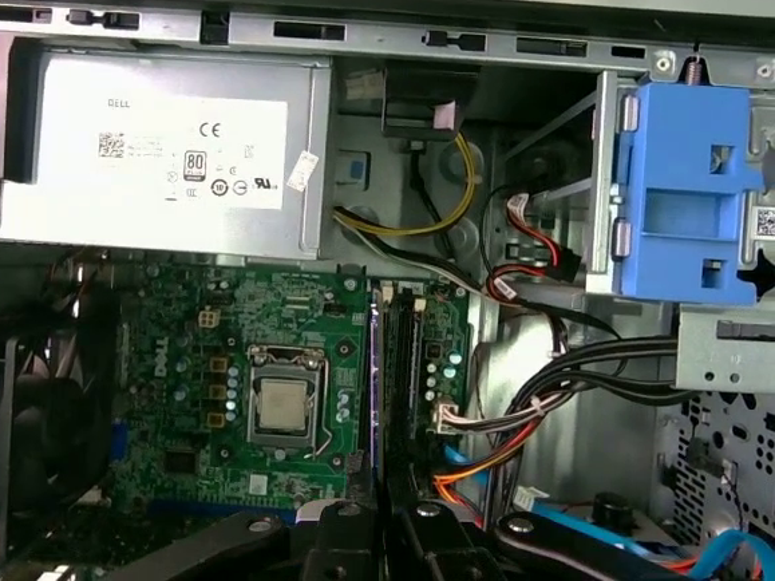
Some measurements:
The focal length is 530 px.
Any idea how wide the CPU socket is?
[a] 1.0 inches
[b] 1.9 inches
[b]
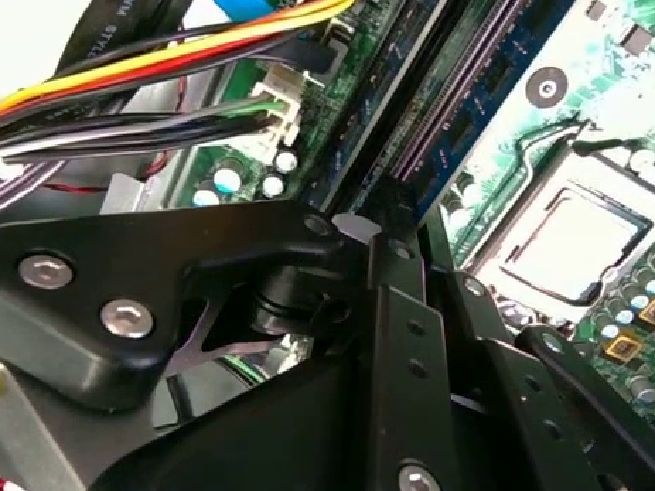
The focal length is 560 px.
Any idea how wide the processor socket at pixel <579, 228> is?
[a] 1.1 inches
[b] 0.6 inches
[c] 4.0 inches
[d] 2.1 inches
[d]
